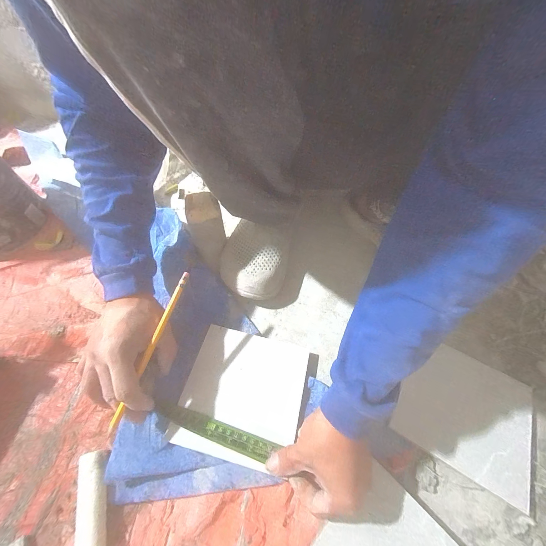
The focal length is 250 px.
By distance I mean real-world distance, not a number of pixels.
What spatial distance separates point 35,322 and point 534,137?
1.962ft

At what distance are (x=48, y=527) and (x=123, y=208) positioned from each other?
0.342 meters

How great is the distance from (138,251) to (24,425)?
254mm

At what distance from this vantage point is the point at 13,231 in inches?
17.96

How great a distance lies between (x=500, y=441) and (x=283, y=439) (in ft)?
0.839

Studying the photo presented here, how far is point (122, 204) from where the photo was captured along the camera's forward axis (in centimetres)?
29.2

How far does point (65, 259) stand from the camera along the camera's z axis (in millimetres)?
438

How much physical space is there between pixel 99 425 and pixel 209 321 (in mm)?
179

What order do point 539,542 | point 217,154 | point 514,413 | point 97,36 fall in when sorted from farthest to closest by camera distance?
point 514,413
point 539,542
point 217,154
point 97,36

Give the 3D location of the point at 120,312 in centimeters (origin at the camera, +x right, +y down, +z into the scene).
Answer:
(-16.8, 4.3, 28.1)

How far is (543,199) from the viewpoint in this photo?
0.561 feet

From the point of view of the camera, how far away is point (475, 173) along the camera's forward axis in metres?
0.185

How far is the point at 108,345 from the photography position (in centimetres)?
26.0

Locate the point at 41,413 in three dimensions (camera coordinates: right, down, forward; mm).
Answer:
(-288, 176, 317)

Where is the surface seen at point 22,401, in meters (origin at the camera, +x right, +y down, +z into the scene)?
(-0.347, 0.178, 0.353)

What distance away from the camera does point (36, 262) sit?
1.410 ft

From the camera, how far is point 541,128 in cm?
15.5

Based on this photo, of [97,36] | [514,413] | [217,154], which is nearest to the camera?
[97,36]

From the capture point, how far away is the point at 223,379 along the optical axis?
332mm

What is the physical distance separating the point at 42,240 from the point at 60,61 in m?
0.364

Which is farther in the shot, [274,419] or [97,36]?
[274,419]

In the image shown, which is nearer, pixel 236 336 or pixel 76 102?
pixel 76 102

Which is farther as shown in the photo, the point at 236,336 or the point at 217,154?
the point at 236,336
